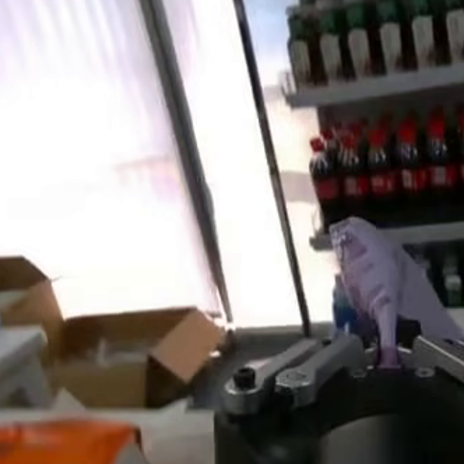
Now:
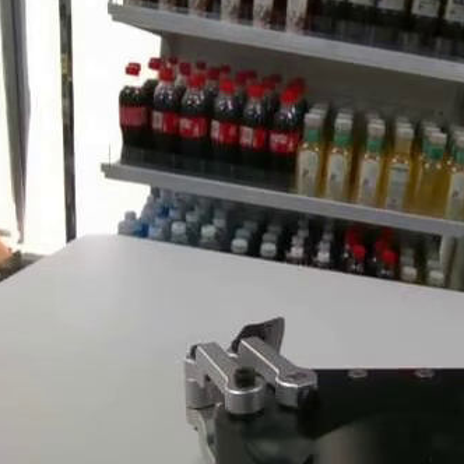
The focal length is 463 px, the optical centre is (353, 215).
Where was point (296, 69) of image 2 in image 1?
[451, 94]
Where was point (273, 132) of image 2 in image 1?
[463, 164]
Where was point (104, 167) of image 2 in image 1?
[311, 240]
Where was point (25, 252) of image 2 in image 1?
[236, 328]
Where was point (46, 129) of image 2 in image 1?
[228, 216]
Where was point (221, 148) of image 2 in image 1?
[415, 194]
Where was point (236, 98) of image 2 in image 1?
[418, 141]
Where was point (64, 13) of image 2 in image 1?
[262, 117]
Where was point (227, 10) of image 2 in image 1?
[391, 64]
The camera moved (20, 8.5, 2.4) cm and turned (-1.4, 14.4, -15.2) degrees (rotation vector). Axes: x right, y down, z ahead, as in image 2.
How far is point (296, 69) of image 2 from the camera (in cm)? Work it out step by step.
Match in image 1: (451, 94)
Lens distortion: small
Without the rotation = (451, 94) rotated by (1.4, -14.4, 15.2) degrees = (364, 100)
Disparity in x = 364 - 296 = 68 px
Pixels from centre = 364 - 353 = 11 px
Depth = (focal length · move right - pixels from centre · move ahead) / disparity = (463 · 20 - 11 · 2.4) / 68 = (9260 - 26.4) / 68 = 9233.6 / 68 = 135.8 cm
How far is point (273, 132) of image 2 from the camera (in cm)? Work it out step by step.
Match in image 1: (463, 164)
Lens distortion: small
Without the rotation = (463, 164) rotated by (1.4, -14.4, 15.2) degrees = (357, 169)
Disparity in x = 357 - 273 = 84 px
Pixels from centre = 357 - 353 = 4 px
Depth = (focal length · move right - pixels from centre · move ahead) / disparity = (463 · 20 - 4 · 2.4) / 84 = (9260 - 9.6) / 84 = 9250.4 / 84 = 110.1 cm
